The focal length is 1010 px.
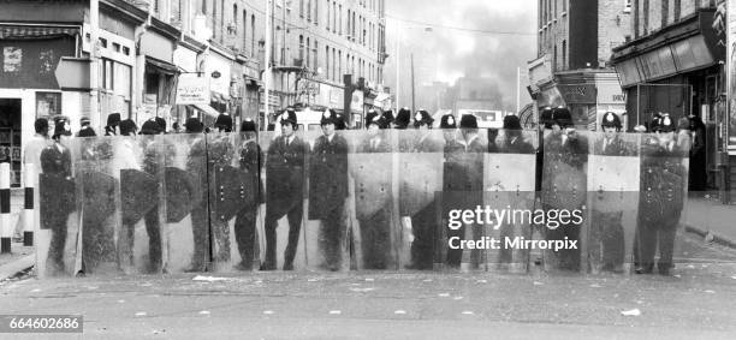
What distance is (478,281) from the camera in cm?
988

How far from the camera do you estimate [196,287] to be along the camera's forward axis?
956cm

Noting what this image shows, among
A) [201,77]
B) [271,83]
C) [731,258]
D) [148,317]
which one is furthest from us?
[271,83]

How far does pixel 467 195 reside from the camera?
34.9 ft

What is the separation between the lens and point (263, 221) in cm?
1080

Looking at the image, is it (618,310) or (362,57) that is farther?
(362,57)

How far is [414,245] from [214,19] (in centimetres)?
2808

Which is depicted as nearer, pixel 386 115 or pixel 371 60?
pixel 386 115

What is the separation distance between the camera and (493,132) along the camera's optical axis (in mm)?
10641

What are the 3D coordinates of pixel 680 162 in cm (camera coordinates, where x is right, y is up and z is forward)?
(327, 8, 1060)

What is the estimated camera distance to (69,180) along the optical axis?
10.6m

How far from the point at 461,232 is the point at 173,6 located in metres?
23.0

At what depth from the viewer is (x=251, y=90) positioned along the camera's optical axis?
46.3 meters

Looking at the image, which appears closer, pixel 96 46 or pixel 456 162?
pixel 456 162

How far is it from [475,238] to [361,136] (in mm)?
1619

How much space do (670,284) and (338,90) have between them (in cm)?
5414

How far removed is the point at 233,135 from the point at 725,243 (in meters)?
7.38

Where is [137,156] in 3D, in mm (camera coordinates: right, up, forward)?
(-2436, 140, 10688)

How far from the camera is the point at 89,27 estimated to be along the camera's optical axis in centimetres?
2348

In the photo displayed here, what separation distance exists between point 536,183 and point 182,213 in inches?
149

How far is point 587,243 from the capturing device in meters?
10.6

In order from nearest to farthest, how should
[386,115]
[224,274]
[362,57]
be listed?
[224,274] < [386,115] < [362,57]

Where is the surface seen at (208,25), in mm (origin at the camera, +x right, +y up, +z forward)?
(-5718, 5178, 36250)
